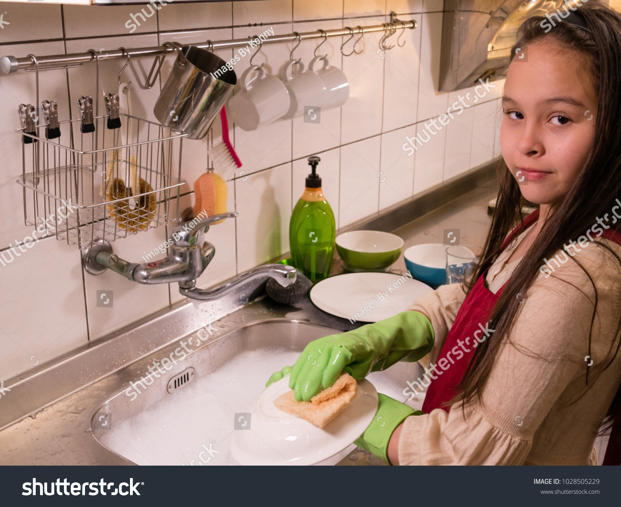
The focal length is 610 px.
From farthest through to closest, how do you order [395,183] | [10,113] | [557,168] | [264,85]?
[395,183] → [264,85] → [10,113] → [557,168]

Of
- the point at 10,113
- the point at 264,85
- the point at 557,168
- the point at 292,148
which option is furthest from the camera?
the point at 292,148

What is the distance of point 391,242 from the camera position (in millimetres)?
1620

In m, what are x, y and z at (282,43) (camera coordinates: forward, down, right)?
(1.29, -0.44, -0.06)

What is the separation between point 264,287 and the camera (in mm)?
1404

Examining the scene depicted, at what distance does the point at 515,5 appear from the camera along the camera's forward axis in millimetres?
1850

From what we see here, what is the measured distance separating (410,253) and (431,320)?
525 millimetres

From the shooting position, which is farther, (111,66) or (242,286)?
(242,286)

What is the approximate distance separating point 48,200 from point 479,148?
1735 mm

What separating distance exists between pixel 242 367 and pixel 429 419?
56 centimetres

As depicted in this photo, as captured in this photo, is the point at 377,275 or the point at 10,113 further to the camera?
the point at 377,275

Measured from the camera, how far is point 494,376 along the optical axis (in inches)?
28.8

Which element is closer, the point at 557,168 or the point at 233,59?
the point at 557,168

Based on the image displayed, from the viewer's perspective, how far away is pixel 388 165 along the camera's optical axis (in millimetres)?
1815

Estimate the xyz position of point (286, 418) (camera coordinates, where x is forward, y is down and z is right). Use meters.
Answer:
(0.78, 0.21, -0.03)

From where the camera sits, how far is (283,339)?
4.36 ft

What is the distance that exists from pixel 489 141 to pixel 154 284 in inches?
62.9

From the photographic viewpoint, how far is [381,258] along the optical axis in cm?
151

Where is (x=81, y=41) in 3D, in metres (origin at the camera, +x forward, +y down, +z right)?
(0.92, -0.32, -0.34)

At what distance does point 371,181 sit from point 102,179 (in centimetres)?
93

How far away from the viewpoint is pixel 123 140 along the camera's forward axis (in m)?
1.01

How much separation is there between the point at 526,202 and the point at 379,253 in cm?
37

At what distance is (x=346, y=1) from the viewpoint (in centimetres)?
144
